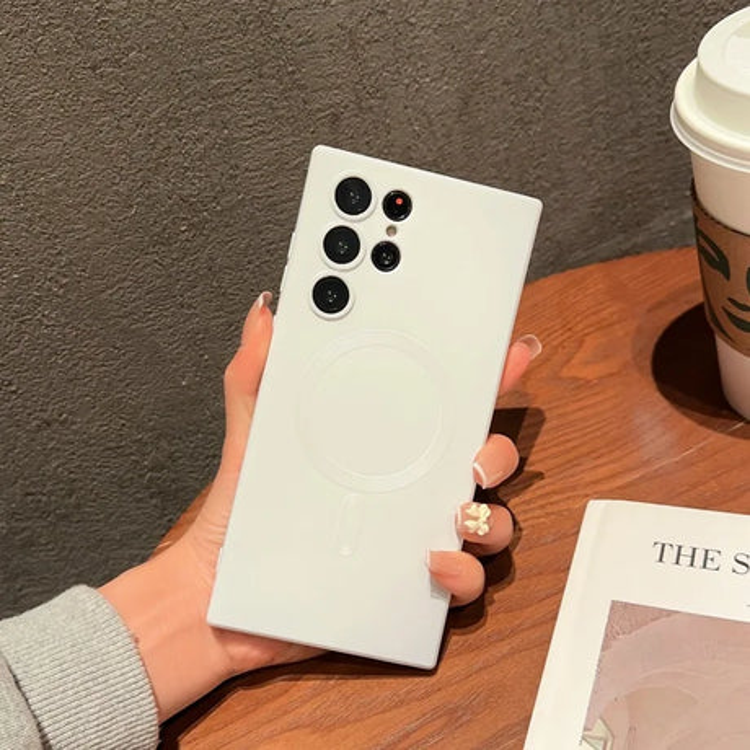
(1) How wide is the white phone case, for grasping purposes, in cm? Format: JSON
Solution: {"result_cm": 7.7}
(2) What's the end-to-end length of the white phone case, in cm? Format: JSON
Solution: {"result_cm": 16.2}
